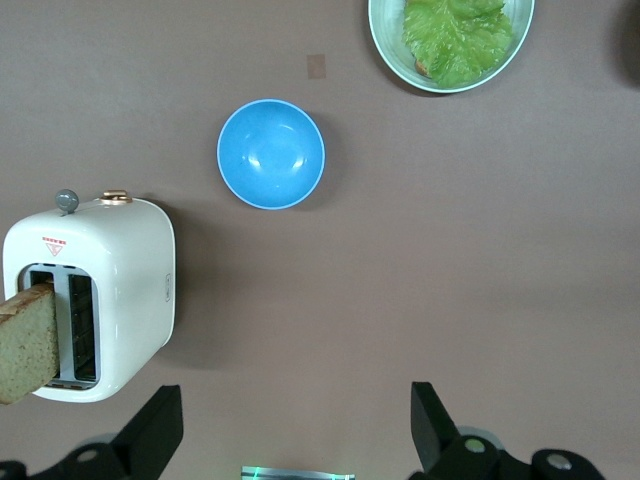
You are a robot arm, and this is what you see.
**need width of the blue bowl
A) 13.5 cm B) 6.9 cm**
A)

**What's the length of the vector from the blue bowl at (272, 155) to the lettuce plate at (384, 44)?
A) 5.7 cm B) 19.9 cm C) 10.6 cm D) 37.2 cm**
B)

